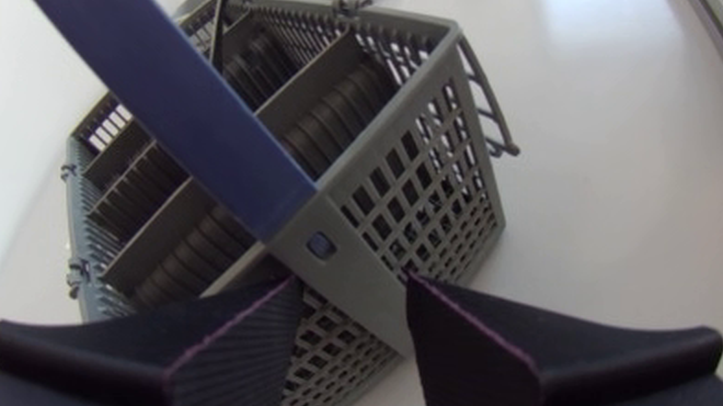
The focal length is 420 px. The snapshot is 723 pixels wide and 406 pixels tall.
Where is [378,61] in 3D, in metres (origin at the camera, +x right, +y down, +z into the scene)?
(0.007, -0.061, 0.173)

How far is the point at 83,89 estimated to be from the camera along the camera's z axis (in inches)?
25.60

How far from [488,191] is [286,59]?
5.98 inches

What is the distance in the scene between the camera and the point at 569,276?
175 millimetres

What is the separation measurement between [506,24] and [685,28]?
5.68 inches

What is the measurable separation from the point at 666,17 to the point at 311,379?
32.7cm

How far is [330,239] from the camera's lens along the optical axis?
11.0 centimetres

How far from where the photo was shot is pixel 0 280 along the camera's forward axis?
46.1cm

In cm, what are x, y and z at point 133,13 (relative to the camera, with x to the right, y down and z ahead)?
(-4.2, -3.5, 6.3)

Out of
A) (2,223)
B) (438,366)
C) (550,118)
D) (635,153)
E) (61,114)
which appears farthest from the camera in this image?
(61,114)

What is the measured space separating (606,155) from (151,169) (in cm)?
25.0

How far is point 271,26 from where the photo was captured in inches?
8.76

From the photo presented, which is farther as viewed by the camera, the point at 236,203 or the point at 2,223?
the point at 2,223

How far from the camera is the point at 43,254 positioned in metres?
0.42

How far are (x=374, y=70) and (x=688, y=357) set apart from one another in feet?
0.53

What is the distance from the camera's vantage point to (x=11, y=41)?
500mm

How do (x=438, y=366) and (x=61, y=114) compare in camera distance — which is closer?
(x=438, y=366)

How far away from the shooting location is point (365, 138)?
0.382 feet

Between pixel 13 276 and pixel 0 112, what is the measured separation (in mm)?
290

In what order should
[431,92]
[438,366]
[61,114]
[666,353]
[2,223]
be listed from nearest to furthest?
[666,353], [438,366], [431,92], [2,223], [61,114]

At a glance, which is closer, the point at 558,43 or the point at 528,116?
the point at 528,116

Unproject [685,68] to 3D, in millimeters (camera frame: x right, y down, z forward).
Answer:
(210, -82, 199)

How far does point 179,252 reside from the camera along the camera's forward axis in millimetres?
157
